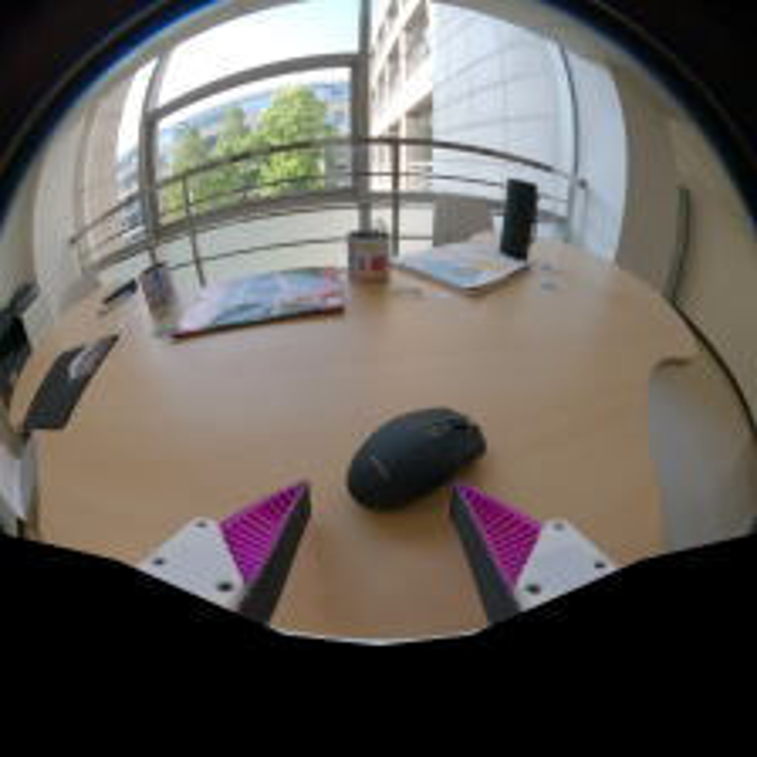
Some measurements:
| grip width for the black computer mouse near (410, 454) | 5.2 cm |
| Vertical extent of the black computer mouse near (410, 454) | 3.8 cm |
